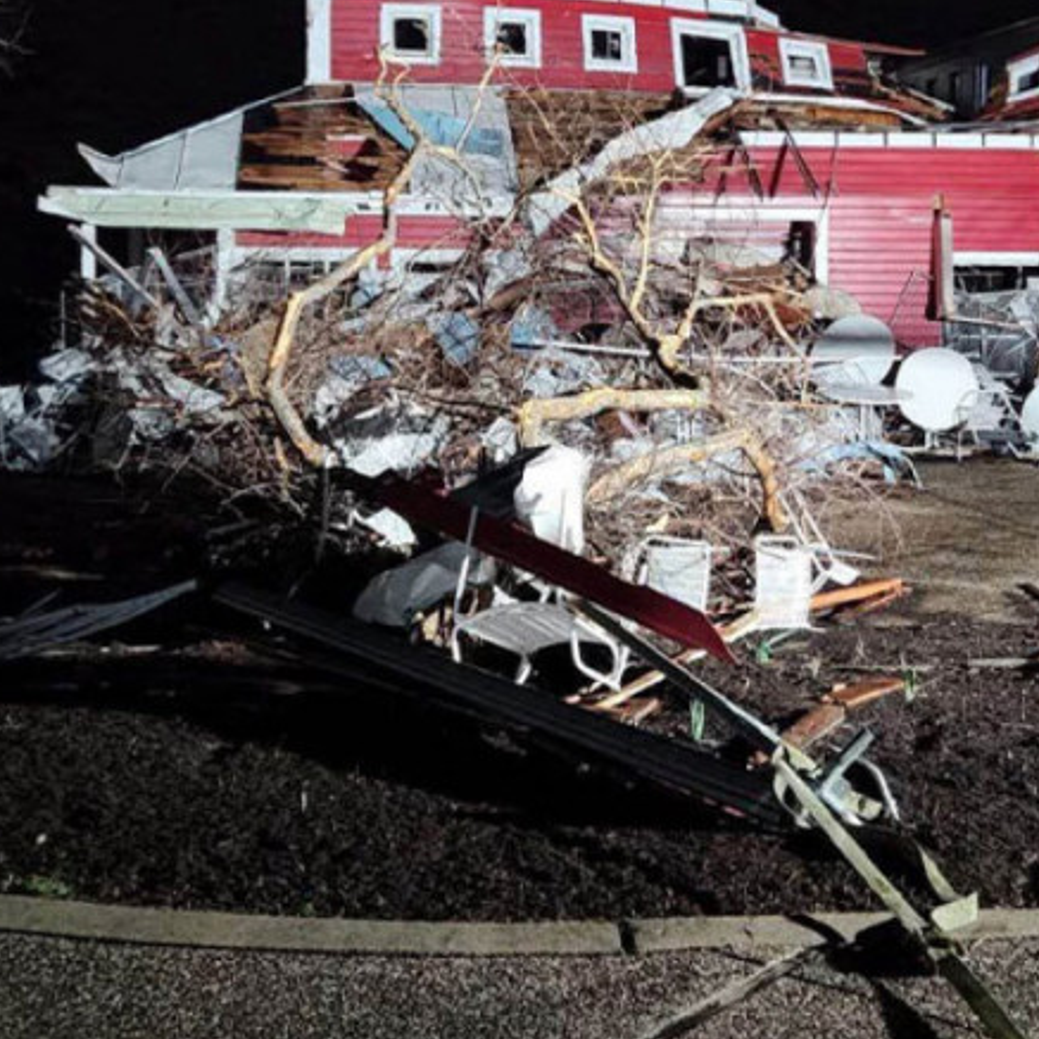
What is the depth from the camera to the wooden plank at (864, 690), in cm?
566.8
